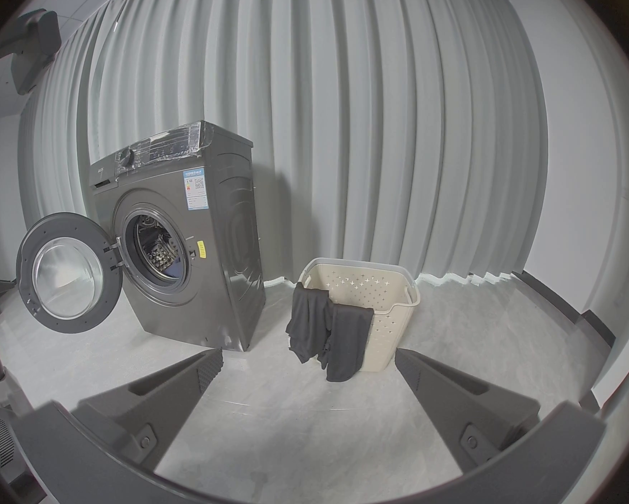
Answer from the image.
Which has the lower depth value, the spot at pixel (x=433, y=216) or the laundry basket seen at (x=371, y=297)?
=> laundry basket seen at (x=371, y=297)
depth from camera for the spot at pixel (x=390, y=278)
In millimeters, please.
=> 721
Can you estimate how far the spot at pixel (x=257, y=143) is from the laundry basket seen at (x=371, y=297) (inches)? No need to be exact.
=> 38
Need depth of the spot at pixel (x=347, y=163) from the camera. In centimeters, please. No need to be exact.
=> 97
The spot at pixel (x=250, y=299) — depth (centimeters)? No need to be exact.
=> 78
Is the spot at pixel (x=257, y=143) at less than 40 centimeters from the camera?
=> no
